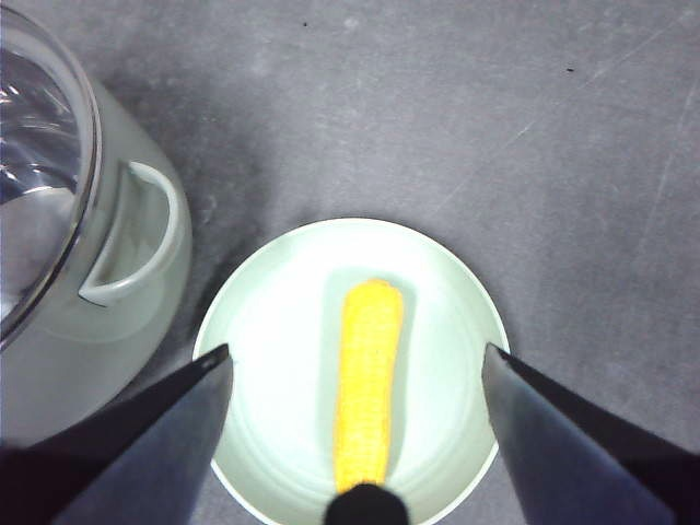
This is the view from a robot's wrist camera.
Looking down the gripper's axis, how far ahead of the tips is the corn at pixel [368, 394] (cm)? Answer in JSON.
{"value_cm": 12.4}
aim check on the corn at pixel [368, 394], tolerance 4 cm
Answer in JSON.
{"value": false}
